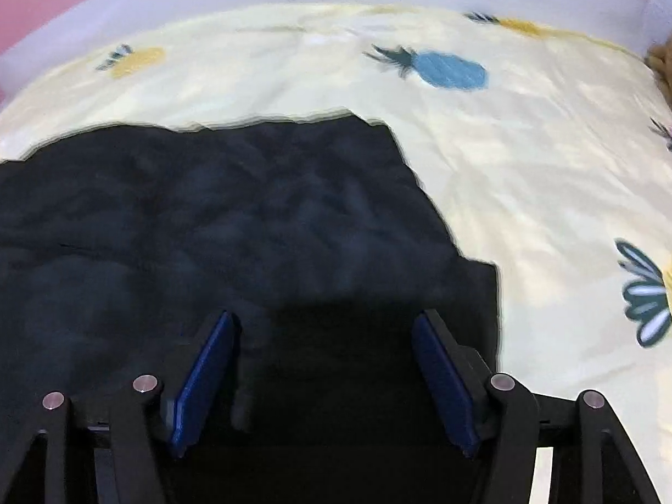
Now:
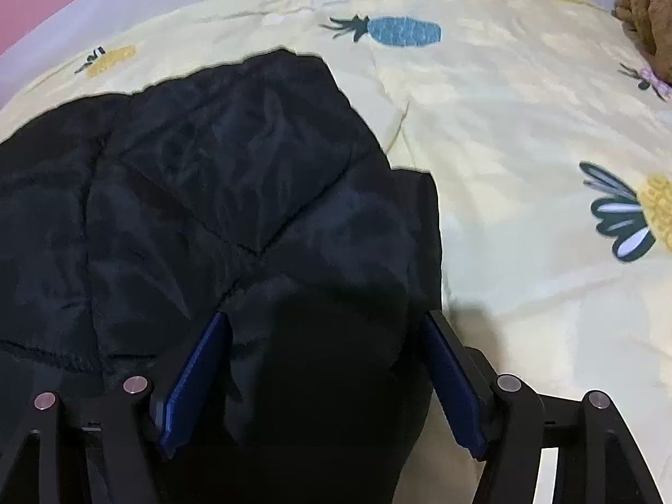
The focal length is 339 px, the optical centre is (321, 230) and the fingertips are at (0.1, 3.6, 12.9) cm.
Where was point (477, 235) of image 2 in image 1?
[523, 318]
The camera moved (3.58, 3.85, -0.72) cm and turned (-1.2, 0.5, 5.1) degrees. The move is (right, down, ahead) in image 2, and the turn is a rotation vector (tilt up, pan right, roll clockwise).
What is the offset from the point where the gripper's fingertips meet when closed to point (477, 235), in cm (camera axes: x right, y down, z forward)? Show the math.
In image 1: (523, 318)
Lens distortion: too large to triangulate
Depth by eye ≈ 19.3 cm
Right of the camera ≈ 9.6 cm
Down from the camera ≈ 0.3 cm
From the fingertips = (right, down, depth) - fingertips = (9.6, 0.3, 19.3) - (0.1, 3.6, 12.9) = (9.5, -3.3, 6.4) cm
Between the fingers? no
